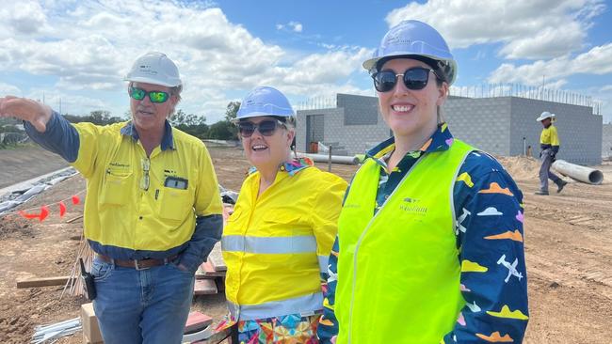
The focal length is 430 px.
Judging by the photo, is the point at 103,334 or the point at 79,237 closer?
the point at 103,334

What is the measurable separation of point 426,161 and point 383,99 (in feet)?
1.12

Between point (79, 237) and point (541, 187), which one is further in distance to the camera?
point (541, 187)

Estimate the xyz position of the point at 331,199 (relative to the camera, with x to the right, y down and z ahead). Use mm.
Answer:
(138, 148, 2299)

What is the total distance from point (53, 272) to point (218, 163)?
2149 cm

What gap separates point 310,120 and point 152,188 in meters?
41.4

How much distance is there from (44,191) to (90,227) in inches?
637

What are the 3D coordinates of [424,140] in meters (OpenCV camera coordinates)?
(0.43, -0.12, 1.58)

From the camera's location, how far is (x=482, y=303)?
3.85 ft

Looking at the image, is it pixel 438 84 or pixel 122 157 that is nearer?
pixel 438 84

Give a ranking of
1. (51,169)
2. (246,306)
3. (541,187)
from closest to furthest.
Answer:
1. (246,306)
2. (541,187)
3. (51,169)

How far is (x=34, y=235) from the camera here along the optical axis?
869cm

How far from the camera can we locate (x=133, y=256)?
2.37m

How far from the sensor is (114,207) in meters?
2.40

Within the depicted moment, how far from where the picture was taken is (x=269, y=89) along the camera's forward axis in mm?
2475

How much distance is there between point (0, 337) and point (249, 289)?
380 centimetres

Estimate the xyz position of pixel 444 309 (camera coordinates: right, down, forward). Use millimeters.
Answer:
(411, 408, 1274)

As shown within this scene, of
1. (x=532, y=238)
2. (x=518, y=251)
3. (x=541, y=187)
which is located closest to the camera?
(x=518, y=251)

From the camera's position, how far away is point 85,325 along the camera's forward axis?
365 centimetres

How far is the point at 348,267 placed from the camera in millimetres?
1575

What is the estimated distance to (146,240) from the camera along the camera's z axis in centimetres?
236

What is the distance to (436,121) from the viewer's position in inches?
61.9

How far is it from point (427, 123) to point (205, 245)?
63.9 inches
